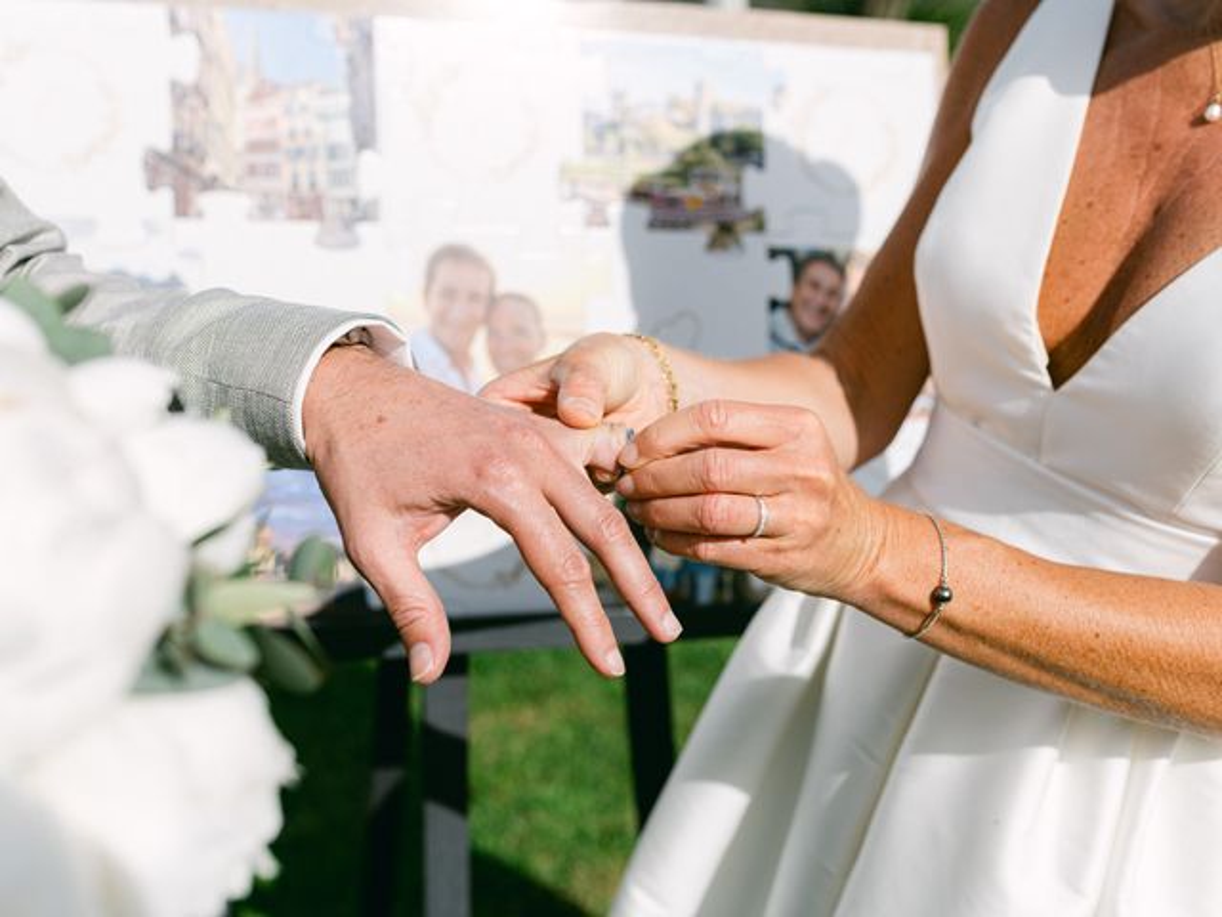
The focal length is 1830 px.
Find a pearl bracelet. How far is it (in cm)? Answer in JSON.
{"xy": [938, 591], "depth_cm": 82.7}
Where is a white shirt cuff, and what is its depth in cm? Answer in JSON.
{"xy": [350, 335], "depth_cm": 80.4}
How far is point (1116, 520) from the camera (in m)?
0.901
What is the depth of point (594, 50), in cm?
120.3
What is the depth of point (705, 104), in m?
1.237
